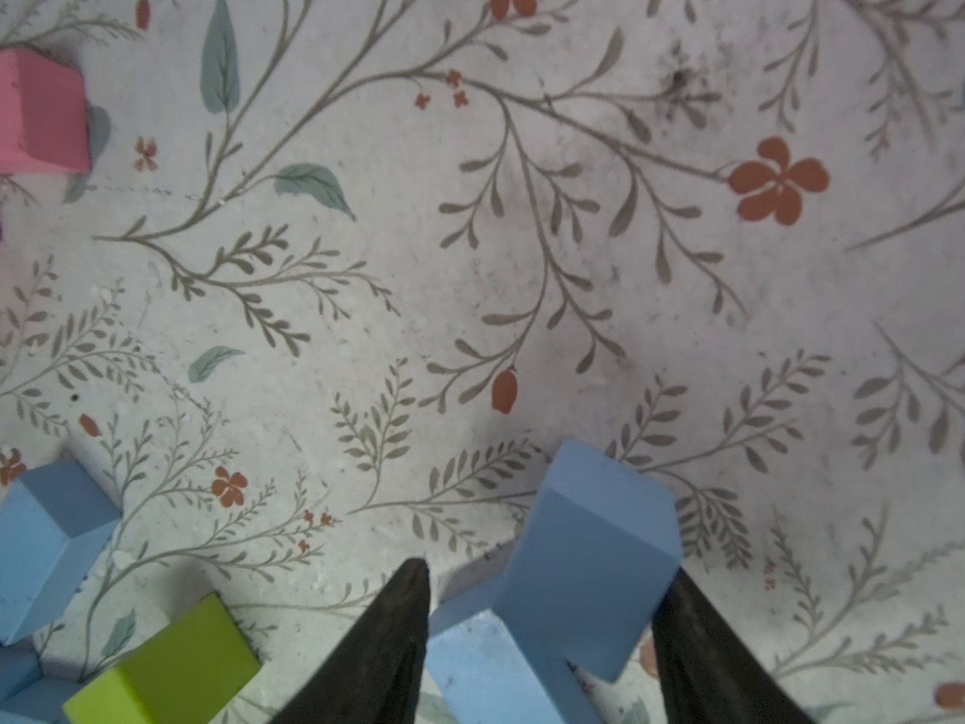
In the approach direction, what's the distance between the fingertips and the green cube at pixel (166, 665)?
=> That'd be 0.7 cm.
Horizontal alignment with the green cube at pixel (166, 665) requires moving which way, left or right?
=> Left!
